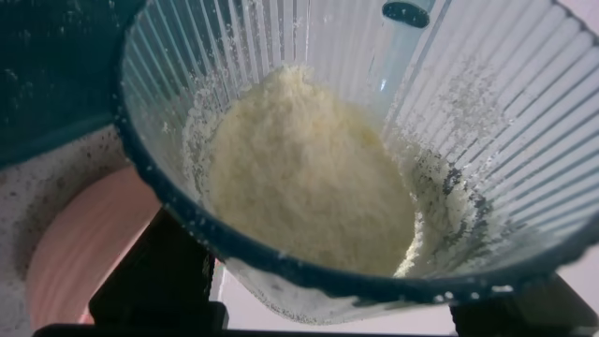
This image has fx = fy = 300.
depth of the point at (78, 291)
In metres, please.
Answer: 0.139 m
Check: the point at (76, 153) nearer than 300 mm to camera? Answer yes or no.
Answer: Yes
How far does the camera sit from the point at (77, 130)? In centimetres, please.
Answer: 8.1 cm
